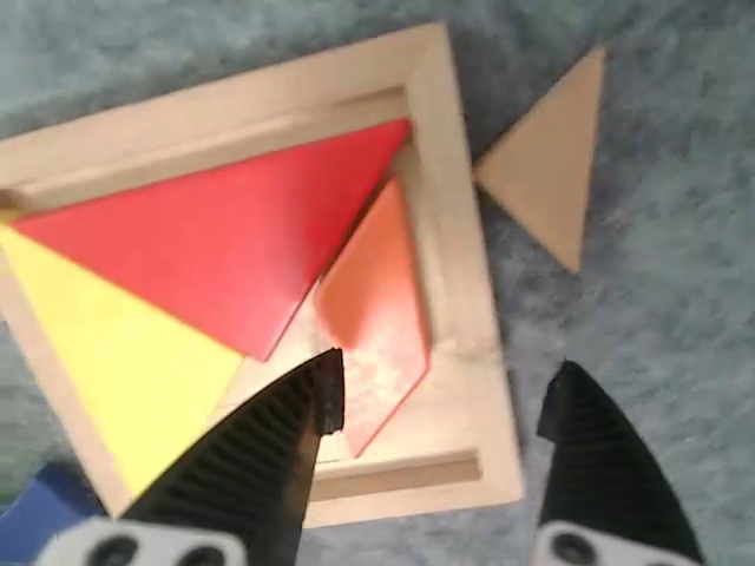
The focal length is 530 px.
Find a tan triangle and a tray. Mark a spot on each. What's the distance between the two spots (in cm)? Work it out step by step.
Tan triangle: at (545, 170), depth ≈ 11.7 cm
Tray: at (236, 100), depth ≈ 11.3 cm
Difference across the image ≈ 6.8 cm
Depth difference = 11.7 - 11.3 = 0.4 cm
Distance = √(difference across the image² + depth difference²) = √(6.8² + 0.4²) = 6.8 cm
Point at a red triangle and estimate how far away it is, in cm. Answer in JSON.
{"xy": [223, 255], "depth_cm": 12.7}
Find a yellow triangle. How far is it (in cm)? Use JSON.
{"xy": [129, 379], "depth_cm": 14.5}
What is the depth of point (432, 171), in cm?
11.5
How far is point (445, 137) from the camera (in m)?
0.112
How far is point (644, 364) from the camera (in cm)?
13.9
